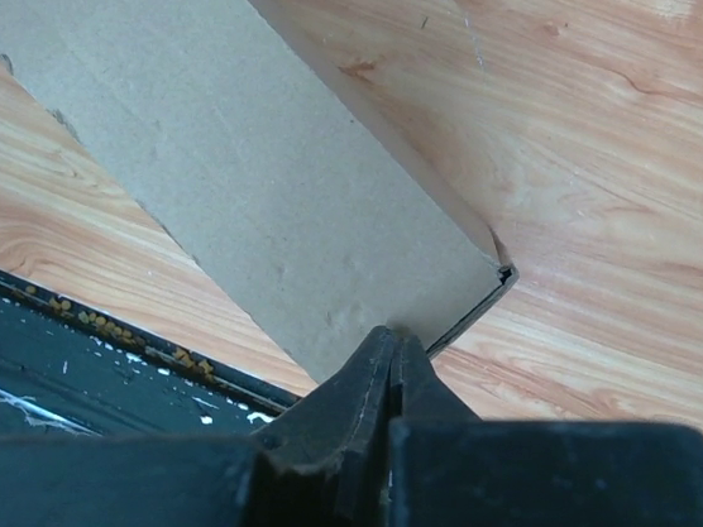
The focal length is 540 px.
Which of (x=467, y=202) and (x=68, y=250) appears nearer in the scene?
(x=467, y=202)

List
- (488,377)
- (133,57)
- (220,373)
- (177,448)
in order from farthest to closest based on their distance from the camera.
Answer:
(220,373) → (488,377) → (133,57) → (177,448)

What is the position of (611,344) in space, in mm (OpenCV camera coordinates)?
(155, 48, 306)

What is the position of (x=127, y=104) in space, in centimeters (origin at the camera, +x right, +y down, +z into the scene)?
(-6.0, -4.3, 15.4)

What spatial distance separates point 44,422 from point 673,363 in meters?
0.41

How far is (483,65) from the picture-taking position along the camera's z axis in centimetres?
30.5

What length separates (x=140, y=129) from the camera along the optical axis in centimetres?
15.5

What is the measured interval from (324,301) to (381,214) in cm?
2.9

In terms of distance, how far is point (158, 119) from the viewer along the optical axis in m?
0.15

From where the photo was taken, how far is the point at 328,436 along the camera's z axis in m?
0.08

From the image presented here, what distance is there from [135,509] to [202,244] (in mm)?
128

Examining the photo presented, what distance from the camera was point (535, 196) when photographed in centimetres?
30.7

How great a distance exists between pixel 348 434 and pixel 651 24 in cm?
30.5

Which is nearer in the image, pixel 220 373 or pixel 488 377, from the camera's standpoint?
pixel 488 377

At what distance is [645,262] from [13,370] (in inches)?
16.57

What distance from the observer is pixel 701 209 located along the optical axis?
0.29m

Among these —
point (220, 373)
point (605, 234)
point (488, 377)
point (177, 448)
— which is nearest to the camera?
point (177, 448)

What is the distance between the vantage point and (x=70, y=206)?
37.5cm

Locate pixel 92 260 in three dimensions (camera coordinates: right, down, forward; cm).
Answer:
(-16.7, -0.1, 37.6)

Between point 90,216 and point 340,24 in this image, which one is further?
point 90,216

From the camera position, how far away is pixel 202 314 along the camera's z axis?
36.3cm

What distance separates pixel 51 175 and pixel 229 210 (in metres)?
0.28

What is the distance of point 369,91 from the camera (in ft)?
1.05
